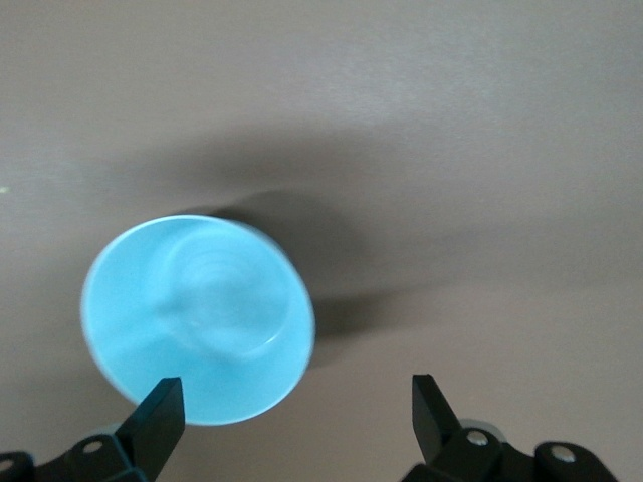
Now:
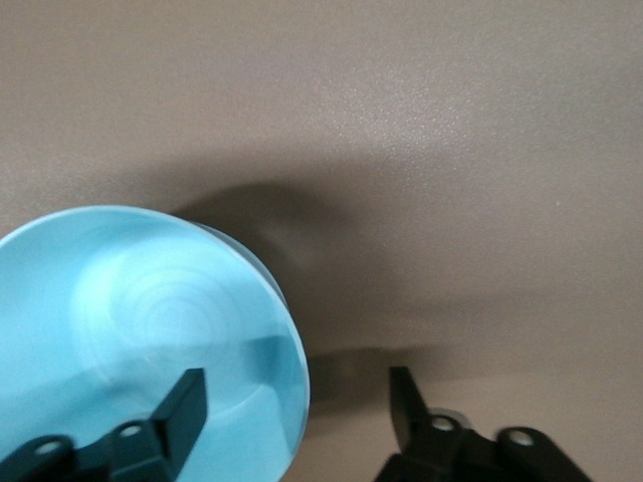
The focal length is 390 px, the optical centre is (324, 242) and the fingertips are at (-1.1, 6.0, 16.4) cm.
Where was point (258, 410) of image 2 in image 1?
[278, 346]
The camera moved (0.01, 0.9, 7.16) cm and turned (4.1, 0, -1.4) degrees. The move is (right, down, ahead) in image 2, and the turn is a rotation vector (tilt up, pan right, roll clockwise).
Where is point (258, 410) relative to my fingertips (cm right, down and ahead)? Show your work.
In image 1: (278, 346)
Lens distortion: small
Without the rotation = (278, 346) rotated by (-4.1, 0, 1.4) degrees = (274, 375)
Disparity in y = 375 - 410 = -35 px
Pixels from centre = 375 - 242 = 133 px
Depth = (focal length × move down - pixels from centre × move ahead) / disparity = (390 × 0.9 - 133 × 7.16) / (-35) = (351 - 952.28) / (-35) = -601.28 / (-35) = 17.2 cm
Right of the camera = (x - centre x) × depth / focal length = (258 - 324) × 17.2 / 390 = -2.9 cm
Down from the camera = (y - centre y) × depth / focal length = (410 - 242) × 17.2 / 390 = 7.4 cm
Offset = (right, down, depth) - fingertips = (-2.9, 7.4, 17.2) - (-1.1, 6.0, 16.4) = (-1.8, 1.4, 0.8) cm
Is that point where the fingertips would close? maybe
